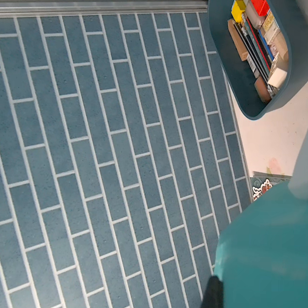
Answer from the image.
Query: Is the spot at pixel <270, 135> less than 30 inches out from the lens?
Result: yep
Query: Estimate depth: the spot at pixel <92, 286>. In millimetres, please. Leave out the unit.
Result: 588
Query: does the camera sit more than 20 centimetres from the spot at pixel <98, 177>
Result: yep
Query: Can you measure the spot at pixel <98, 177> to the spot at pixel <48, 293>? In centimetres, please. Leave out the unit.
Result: 23.8
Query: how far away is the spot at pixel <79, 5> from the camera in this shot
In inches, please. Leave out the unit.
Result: 22.6
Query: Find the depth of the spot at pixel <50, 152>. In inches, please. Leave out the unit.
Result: 22.9
